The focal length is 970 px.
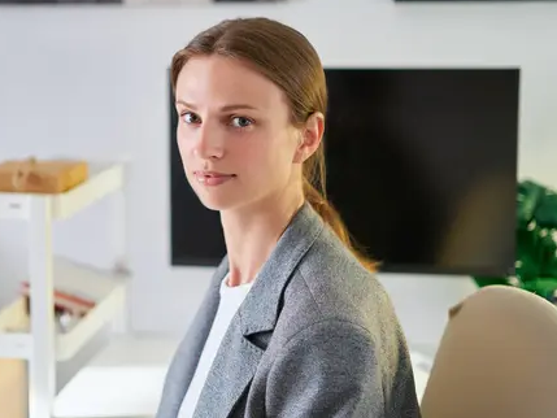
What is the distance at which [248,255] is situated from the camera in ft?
3.53

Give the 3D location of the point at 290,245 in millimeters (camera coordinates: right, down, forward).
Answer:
(12, 38, 1004)

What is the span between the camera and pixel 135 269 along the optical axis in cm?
216

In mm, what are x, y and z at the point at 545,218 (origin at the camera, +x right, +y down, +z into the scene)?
(513, 18, 1872)

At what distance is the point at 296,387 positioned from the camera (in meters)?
0.89

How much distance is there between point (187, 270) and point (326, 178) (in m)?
0.49

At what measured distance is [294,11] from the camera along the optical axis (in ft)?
6.66

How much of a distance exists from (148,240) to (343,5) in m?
0.67

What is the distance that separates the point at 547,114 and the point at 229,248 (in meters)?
1.13

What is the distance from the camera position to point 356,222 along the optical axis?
1.85m

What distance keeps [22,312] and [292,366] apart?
1.20 metres

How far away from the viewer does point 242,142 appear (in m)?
1.00

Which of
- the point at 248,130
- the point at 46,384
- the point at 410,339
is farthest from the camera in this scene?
the point at 410,339

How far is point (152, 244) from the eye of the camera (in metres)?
2.15

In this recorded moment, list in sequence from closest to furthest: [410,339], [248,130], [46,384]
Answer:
1. [248,130]
2. [46,384]
3. [410,339]

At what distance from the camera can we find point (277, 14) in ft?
6.67

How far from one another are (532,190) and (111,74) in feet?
3.01

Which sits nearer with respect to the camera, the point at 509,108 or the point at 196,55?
the point at 196,55

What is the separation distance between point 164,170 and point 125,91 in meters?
0.19

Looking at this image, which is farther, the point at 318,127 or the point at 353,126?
the point at 353,126

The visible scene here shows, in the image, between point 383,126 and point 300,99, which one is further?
point 383,126

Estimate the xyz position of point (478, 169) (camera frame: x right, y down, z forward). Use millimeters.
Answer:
(373, -74, 1815)

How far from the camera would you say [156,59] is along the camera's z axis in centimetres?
208
